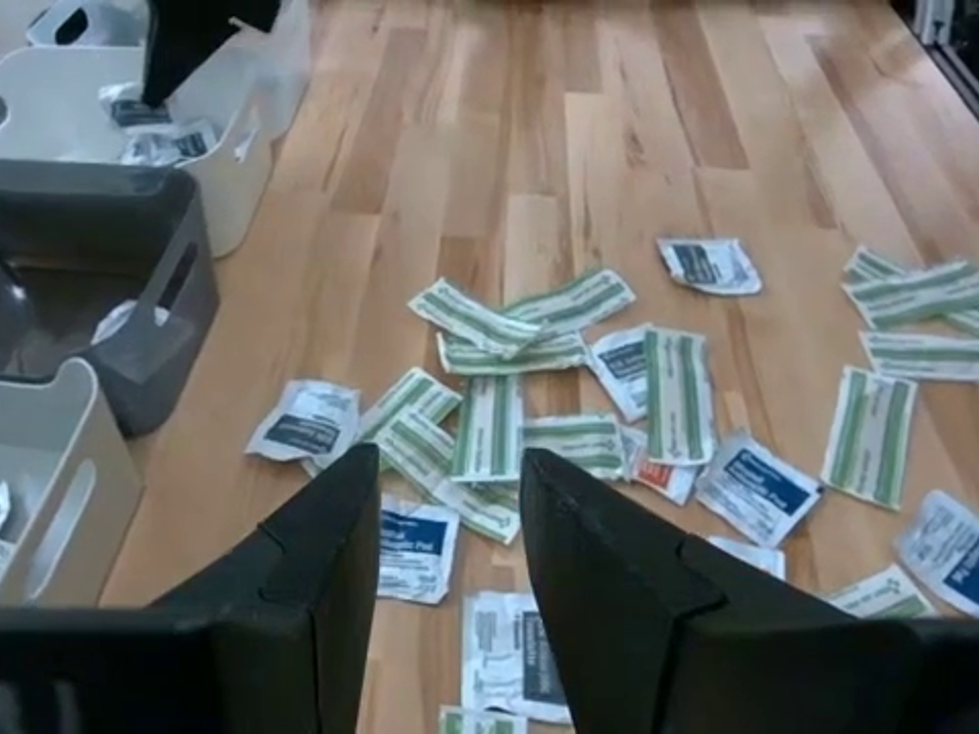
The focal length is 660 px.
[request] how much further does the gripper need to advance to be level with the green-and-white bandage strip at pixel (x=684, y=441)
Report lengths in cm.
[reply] 20.9
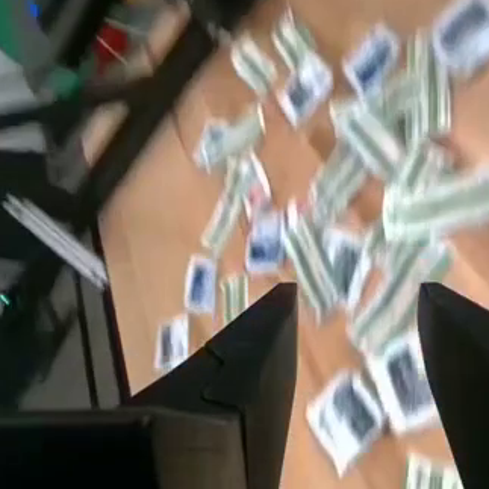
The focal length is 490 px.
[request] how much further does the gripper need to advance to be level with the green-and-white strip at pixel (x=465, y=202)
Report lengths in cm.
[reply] 19.3
